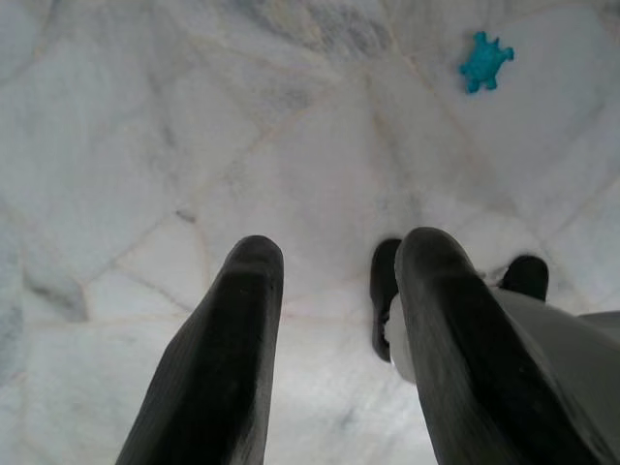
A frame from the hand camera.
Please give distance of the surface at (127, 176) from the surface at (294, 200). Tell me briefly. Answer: 27.1 cm or so.
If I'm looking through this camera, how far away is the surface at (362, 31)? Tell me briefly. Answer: 62.6 cm from the camera.
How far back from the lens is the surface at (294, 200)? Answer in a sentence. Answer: Its depth is about 63.9 cm.
